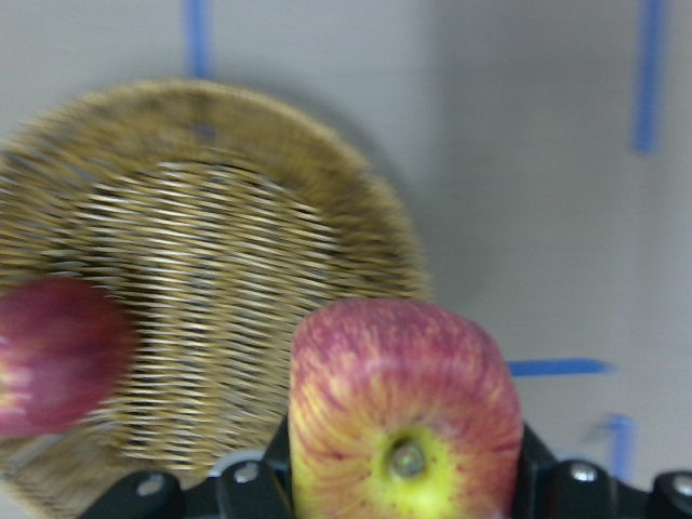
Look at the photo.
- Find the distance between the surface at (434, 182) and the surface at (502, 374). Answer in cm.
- Approximately 17.6 cm.
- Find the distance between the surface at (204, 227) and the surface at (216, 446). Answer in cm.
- Approximately 13.3 cm.
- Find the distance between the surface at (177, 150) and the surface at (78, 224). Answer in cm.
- Approximately 7.0 cm.
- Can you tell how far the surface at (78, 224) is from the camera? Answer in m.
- Approximately 0.277 m.
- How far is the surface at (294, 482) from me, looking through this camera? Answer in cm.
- Approximately 11.8 cm.
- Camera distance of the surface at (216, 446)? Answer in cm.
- Approximately 30.6 cm.
